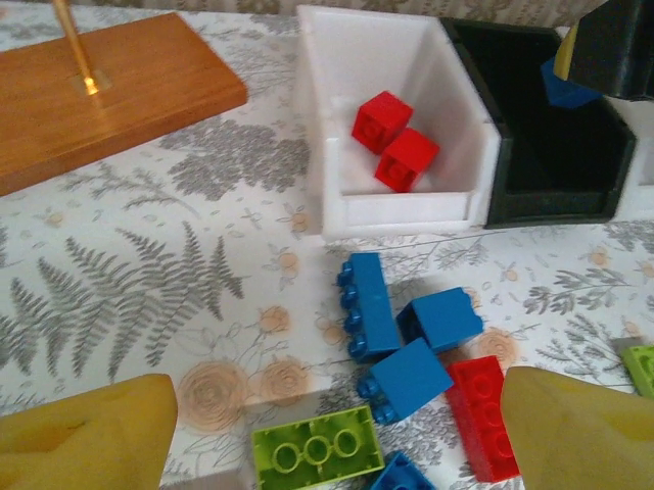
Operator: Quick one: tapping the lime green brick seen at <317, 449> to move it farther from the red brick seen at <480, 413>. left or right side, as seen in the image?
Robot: right
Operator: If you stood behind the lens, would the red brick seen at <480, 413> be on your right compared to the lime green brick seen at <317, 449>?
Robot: yes
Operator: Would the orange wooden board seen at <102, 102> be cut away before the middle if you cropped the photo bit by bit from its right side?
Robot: no
